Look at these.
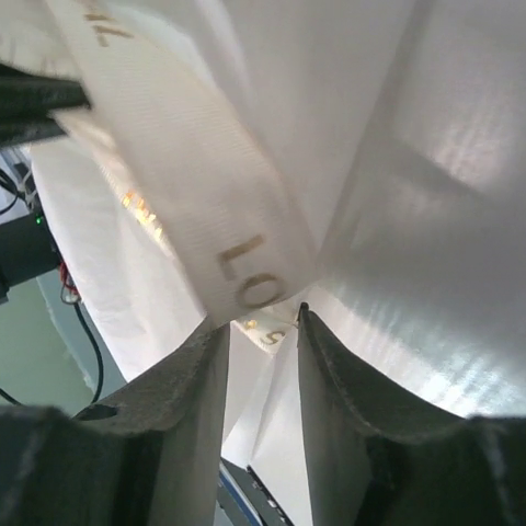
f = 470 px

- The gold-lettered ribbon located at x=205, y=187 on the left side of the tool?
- Yes
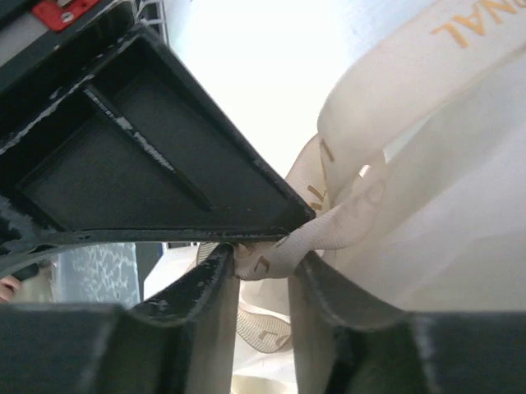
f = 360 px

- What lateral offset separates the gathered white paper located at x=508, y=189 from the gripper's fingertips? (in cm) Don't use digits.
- Right by nine centimetres
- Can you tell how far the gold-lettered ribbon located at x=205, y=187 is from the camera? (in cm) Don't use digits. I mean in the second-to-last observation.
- Thirteen centimetres
